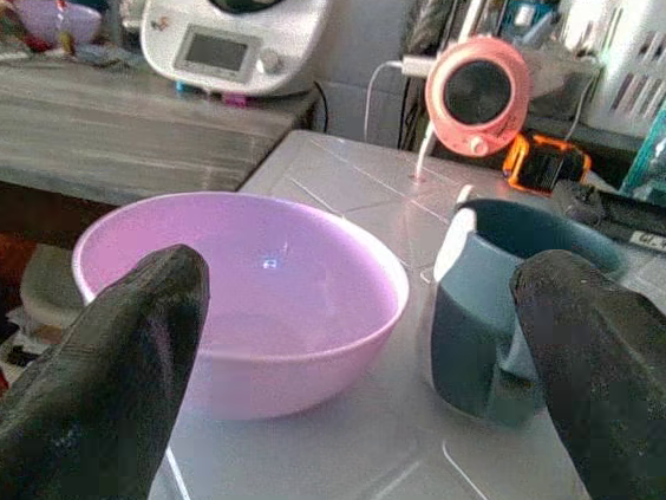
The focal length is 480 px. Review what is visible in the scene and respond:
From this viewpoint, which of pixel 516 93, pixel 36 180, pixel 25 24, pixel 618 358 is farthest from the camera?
pixel 25 24

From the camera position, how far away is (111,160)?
433mm

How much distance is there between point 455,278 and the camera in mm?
205

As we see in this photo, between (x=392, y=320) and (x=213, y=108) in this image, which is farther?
(x=213, y=108)

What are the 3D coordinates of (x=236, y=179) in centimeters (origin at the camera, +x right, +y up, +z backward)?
(-9.1, 6.7, -44.9)

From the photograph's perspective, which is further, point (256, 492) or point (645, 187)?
point (645, 187)

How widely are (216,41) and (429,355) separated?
0.651 m

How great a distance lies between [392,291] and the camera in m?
0.210

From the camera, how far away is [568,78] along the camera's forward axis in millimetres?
629

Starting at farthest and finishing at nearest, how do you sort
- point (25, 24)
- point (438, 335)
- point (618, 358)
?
point (25, 24)
point (438, 335)
point (618, 358)

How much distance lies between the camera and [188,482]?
0.166 metres

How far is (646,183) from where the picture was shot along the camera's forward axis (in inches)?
24.07

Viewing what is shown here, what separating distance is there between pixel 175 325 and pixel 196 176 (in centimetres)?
37.6

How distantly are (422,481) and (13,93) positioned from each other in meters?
0.618

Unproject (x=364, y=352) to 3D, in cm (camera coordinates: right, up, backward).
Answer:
(1.1, -3.5, -16.6)

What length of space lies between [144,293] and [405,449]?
15.6cm

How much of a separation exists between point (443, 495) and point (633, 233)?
40.3 cm

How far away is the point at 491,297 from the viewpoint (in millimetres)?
189

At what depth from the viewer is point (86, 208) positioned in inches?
15.94

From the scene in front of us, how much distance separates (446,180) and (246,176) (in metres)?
0.254

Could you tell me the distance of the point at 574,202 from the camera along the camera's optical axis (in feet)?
1.593

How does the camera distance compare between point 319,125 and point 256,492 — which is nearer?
point 256,492

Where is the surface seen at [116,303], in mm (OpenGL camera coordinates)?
(-32, -8, -70)
